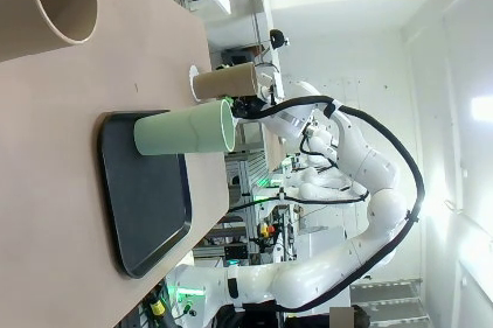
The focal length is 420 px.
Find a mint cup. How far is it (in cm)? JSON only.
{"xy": [202, 127], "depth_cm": 65.3}
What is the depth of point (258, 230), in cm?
266.8
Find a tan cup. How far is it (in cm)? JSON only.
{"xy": [30, 5], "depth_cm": 23.6}
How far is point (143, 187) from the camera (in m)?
0.727
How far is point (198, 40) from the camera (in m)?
1.145
